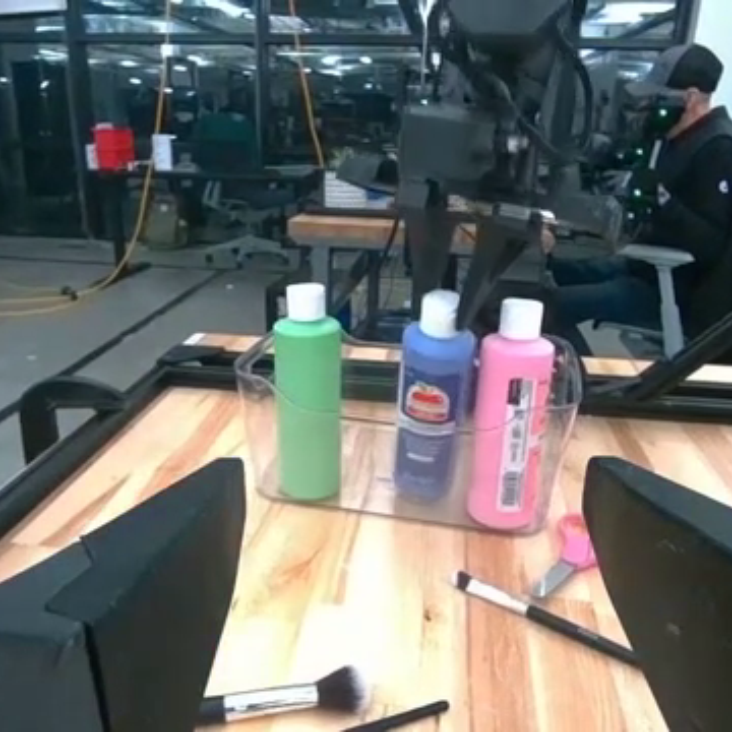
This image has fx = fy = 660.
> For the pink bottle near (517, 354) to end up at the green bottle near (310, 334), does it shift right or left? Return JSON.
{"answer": "left"}
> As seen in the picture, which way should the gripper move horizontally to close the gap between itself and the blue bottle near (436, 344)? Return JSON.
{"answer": "right"}
